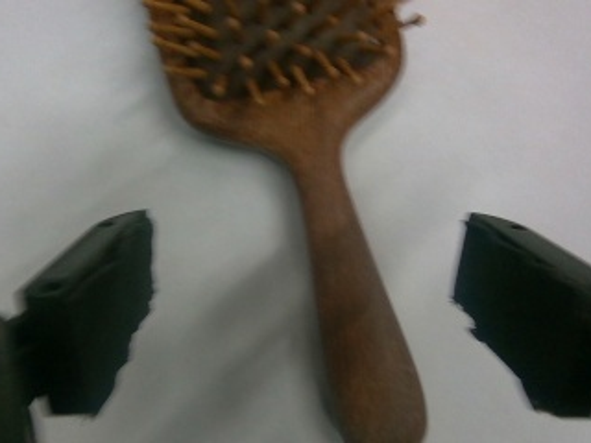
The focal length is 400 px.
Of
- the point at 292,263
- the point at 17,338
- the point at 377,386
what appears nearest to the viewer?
the point at 17,338

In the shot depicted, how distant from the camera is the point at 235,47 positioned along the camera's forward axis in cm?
12.5

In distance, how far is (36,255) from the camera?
13.4 cm

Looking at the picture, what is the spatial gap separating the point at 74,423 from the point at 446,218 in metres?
0.150

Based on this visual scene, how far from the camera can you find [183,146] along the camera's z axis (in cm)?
14.3

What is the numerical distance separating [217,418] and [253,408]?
0.044 ft

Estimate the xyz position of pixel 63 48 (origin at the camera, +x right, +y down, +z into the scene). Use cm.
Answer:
(-8.4, -6.3, 13.9)

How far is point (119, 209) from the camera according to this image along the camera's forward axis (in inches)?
5.46

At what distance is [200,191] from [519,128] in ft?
0.409

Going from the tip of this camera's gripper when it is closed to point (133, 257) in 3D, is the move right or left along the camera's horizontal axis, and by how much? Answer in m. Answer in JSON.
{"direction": "left", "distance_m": 0.038}

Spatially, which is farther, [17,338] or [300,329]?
[300,329]

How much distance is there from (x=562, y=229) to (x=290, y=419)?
125 millimetres

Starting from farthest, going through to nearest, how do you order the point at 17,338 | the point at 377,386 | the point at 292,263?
the point at 292,263, the point at 377,386, the point at 17,338

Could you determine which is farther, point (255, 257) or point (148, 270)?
point (255, 257)

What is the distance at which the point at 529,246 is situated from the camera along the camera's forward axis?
0.264 feet

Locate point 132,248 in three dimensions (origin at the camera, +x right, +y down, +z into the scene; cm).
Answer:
(-3.6, 0.6, 8.5)

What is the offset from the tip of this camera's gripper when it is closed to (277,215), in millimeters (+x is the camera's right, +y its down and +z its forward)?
(-9, -4, 34)

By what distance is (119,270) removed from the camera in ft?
0.256

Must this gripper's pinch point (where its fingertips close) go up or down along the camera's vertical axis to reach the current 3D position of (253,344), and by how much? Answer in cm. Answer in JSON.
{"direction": "down", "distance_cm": 4.2}

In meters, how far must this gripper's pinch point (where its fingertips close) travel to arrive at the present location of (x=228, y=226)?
0.041

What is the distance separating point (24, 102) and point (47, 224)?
4.5 centimetres

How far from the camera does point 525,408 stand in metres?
0.154

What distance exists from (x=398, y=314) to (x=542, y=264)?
79mm

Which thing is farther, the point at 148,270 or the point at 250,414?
the point at 250,414

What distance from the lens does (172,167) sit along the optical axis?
0.466ft

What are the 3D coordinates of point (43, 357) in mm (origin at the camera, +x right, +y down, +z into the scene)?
(-42, 22, 63)

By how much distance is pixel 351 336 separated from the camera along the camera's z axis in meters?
0.128
